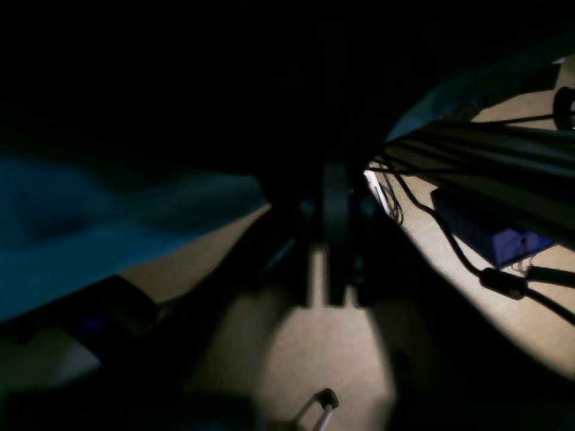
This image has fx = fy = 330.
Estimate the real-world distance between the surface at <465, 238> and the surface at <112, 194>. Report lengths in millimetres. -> 305 mm
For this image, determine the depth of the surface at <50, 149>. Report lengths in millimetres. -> 149 mm
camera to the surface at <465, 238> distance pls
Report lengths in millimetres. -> 314 mm
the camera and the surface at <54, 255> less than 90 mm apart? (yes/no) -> no
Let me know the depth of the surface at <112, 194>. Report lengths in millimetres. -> 159 mm
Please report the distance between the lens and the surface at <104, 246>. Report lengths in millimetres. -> 156 mm
